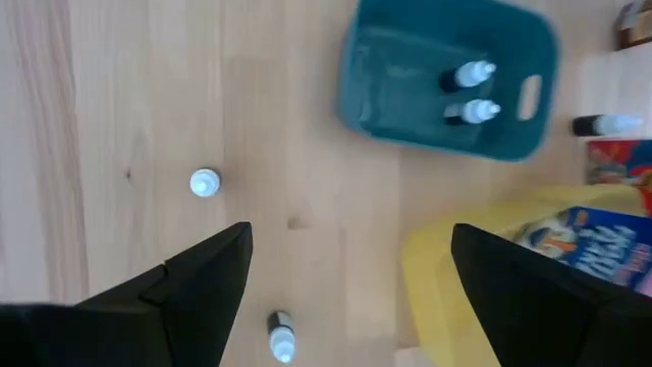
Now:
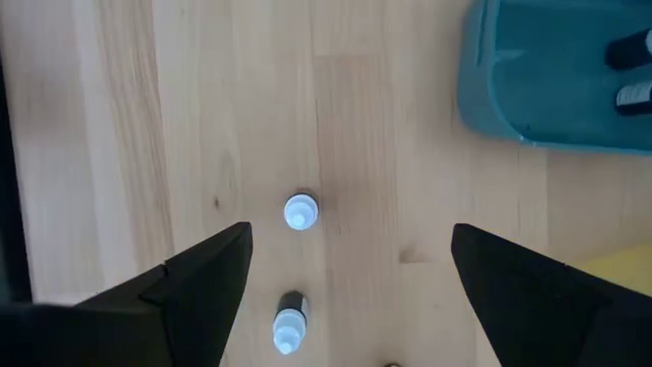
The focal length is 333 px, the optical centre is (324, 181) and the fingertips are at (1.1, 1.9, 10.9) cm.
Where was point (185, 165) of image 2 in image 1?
[99, 140]
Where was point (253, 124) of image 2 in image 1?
[165, 109]
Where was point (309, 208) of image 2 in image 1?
[212, 180]
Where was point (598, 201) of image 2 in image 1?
[432, 184]
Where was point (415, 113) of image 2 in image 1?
[303, 110]
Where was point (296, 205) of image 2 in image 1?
[201, 177]
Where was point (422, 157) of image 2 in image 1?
[308, 145]
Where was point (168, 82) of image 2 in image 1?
[84, 65]
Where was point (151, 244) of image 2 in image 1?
[60, 208]
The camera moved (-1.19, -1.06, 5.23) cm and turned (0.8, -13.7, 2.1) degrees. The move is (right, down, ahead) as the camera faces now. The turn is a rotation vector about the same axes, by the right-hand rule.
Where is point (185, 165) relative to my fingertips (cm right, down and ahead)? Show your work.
Same point in image 1: (99, 140)
Lens distortion: small, but the parallax is too slight for a reliable depth
Depth by eye ≈ 20.4 cm
Right of the camera = (x - centre x) · depth / focal length = (185 - 324) · 20.4 / 333 = -8.5 cm
Down from the camera = (y - centre y) · depth / focal length = (165 - 181) · 20.4 / 333 = -1.0 cm
Offset = (right, down, depth) - fingertips = (-8.5, -1.0, 20.4) - (1.1, 1.9, 10.9) = (-9.6, -2.9, 9.5) cm
Between the fingers? no
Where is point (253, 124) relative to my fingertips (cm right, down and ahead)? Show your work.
Same point in image 1: (165, 109)
Lens distortion: small
Without the rotation = (165, 109) rotated by (-0.8, 13.7, -2.1) degrees = (252, 123)
Parallax in x = 252 - 253 = -1 px, too small to triangulate
Depth by eye ≈ 20.2 cm
Right of the camera = (x - centre x) · depth / focal length = (253 - 324) · 20.2 / 333 = -4.3 cm
Down from the camera = (y - centre y) · depth / focal length = (124 - 181) · 20.2 / 333 = -3.5 cm
Offset = (right, down, depth) - fingertips = (-4.3, -3.5, 20.2) - (1.1, 1.9, 10.9) = (-5.4, -5.4, 9.3) cm
Between the fingers? no
